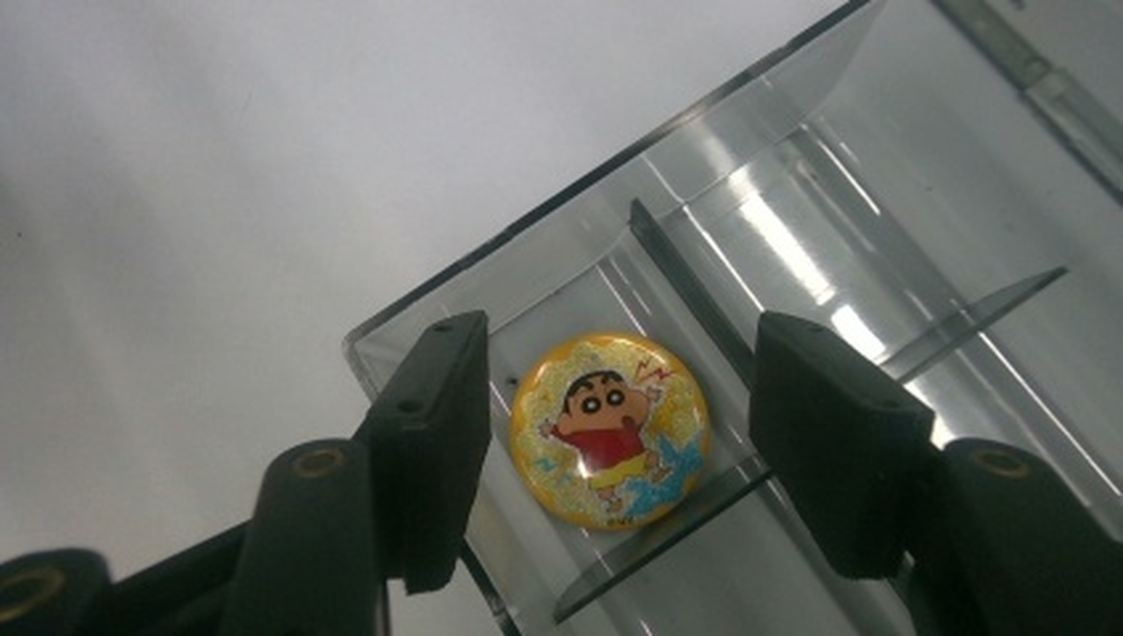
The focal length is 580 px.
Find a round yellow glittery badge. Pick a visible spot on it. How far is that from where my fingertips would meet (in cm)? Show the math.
Where the fingertips would meet: at (606, 351), depth ≈ 11.2 cm
Round yellow glittery badge: at (610, 417), depth ≈ 12.5 cm
Forward = object depth - fingertip depth = 12.5 - 11.2 = 1.3 cm
Right of the fingertips ≈ 0.2 cm
Down from the fingertips ≈ 1.5 cm
Total distance = √(forward² + right² + down²) = √(1.3² + 0.2² + 1.5²) = 2.0 cm
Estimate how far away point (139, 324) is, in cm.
15.5
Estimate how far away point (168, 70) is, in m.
0.17
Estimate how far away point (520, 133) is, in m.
0.15
